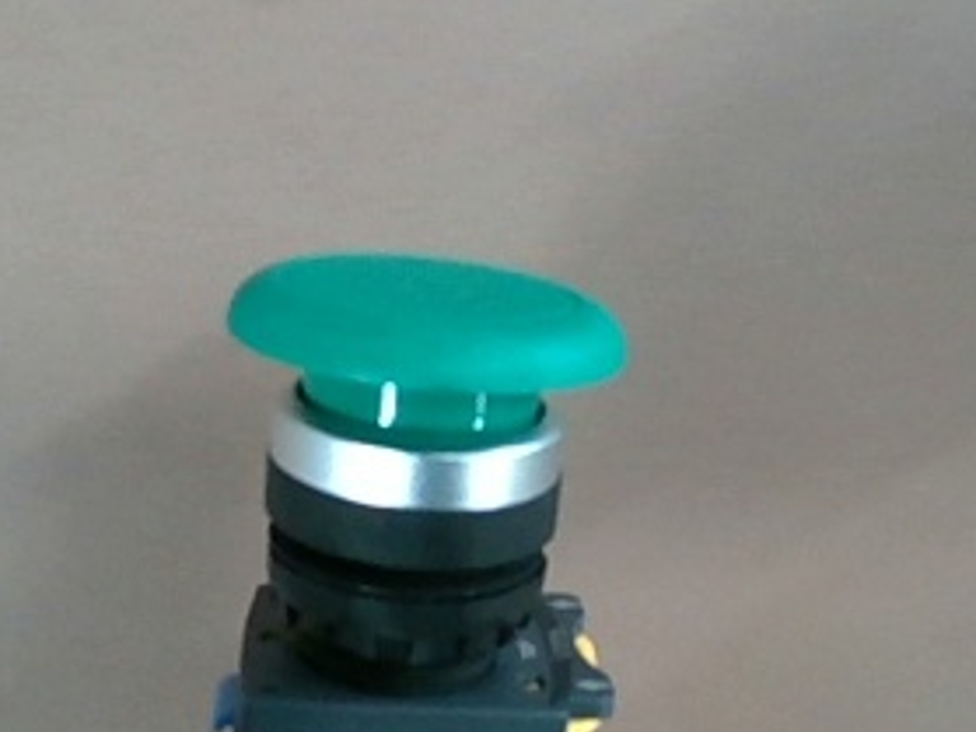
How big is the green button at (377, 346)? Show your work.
Physical size ≈ 3.8 cm
Opposite edges: (234, 332), (617, 370)
Size in pixels = √((617 − 234)² + (370 − 332)²) = 385 px
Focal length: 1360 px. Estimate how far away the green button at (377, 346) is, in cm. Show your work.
Depth = focal length × physical size ÷ size in pixels = 1360 × 3.8 ÷ 385 = 13.4 cm
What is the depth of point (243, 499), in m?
0.226
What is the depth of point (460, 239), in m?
0.222
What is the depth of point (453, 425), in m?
0.129
